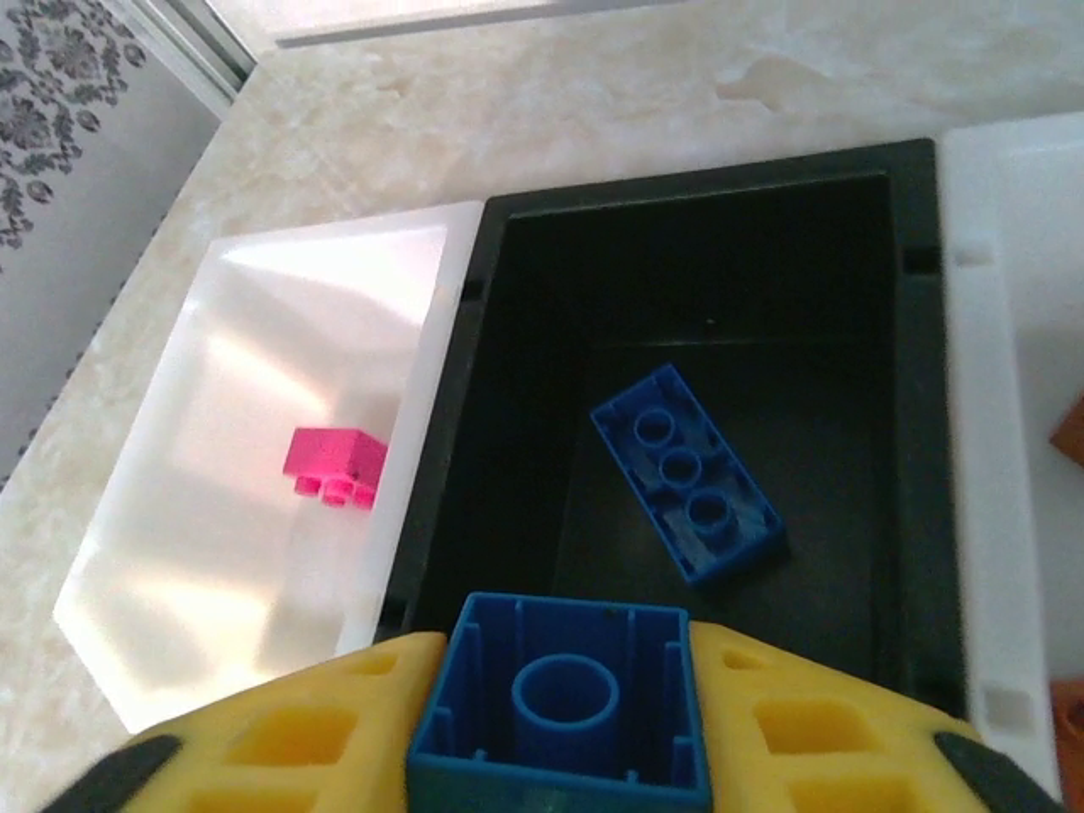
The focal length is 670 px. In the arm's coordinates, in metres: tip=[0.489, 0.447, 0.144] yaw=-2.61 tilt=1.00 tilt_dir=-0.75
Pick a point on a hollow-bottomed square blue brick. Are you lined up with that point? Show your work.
Hollow-bottomed square blue brick: at (559, 678)
Going straight down, the gripper lands at: (546, 665)
Gap right in the picture ≈ 0.001 m
Gap up in the picture ≈ -0.002 m
Picture right, in the arm's axes = (cos(yaw), sin(yaw)) = (cos(-2.61), sin(-2.61)) = (-0.862, -0.507)
Picture up, in the arm's axes = (-sin(yaw), cos(yaw)) = (0.507, -0.862)
Move = gap right × picture right + gap up × picture up = 0.001 × (-0.862, -0.507) + (-0.002) × (0.507, -0.862) = (-0.002, 0.001) m
Target = tip + move = (0.489, 0.447) + (-0.002, 0.001) = (0.487, 0.448) m
Distance to move = √((-0.002)² + 0.001²) = 0.002 m
Lined up (within 0.02 m)? 0.002 < 0.02, so yes
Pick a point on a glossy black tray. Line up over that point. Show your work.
Glossy black tray: at (559, 305)
Going straight down, the gripper lands at: (546, 665)
Gap right in the picture ≈ -0.027 m
Gap up in the picture ≈ 0.124 m
Picture right, in the arm's axes = (cos(yaw), sin(yaw)) = (cos(-2.61), sin(-2.61)) = (-0.862, -0.507)
Picture up, in the arm's axes = (-sin(yaw), cos(yaw)) = (0.507, -0.862)
Move = gap right × picture right + gap up × picture up = -0.027 × (-0.862, -0.507) + 0.124 × (0.507, -0.862) = (0.086, -0.093) m
Target = tip + move = (0.489, 0.447) + (0.086, -0.093) = (0.575, 0.354) m
Distance to move = √(0.086² + (-0.093)²) = 0.127 m
Lined up to begin with (within 0.02 m)? 0.127 ≥ 0.02, so no
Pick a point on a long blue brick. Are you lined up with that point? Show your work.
Long blue brick: at (686, 475)
Going straight down, the gripper lands at: (546, 665)
Gap right in the picture ≈ 0.004 m
Gap up in the picture ≈ 0.066 m
Picture right, in the arm's axes = (cos(yaw), sin(yaw)) = (cos(-2.61), sin(-2.61)) = (-0.862, -0.507)
Picture up, in the arm's axes = (-sin(yaw), cos(yaw)) = (0.507, -0.862)
Move = gap right × picture right + gap up × picture up = 0.004 × (-0.862, -0.507) + 0.066 × (0.507, -0.862) = (0.030, -0.059) m
Target = tip + move = (0.489, 0.447) + (0.030, -0.059) = (0.519, 0.388) m
Distance to move = √(0.030² + (-0.059)²) = 0.066 m
Lined up (within 0.02 m)? 0.066 ≥ 0.02, so no
